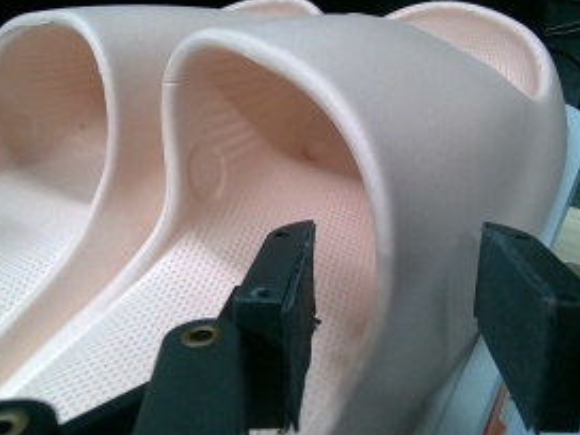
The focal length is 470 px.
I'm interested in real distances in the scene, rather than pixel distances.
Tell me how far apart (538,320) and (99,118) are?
0.207 meters

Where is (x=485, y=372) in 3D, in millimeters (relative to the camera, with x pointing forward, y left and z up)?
(121, -54, -43)

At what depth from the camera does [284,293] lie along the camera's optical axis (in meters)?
0.073

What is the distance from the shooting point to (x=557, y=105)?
0.150 metres

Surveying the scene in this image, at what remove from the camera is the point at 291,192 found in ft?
0.539

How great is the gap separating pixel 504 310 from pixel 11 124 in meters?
0.203

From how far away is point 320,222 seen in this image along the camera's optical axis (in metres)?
0.154

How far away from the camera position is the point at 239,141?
15.9 centimetres

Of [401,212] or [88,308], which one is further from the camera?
[88,308]

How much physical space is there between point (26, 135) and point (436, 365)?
0.188m

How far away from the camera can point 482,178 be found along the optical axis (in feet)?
0.385

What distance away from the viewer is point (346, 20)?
12.9cm

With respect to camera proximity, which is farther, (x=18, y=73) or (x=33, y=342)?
(x=18, y=73)

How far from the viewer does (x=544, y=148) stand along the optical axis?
0.142 m

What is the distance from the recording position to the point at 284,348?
7.2cm

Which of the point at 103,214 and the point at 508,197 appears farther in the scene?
the point at 103,214

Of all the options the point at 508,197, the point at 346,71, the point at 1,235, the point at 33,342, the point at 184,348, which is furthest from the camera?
the point at 1,235

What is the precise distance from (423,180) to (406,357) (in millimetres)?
42

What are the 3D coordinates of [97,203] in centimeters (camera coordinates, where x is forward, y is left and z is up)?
(16.4, 6.4, 0.5)

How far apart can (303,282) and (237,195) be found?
81 mm

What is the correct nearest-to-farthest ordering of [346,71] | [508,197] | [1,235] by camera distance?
[346,71], [508,197], [1,235]

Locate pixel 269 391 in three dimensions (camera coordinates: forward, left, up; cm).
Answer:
(7.5, 0.3, -2.8)

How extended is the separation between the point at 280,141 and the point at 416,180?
3.17 inches
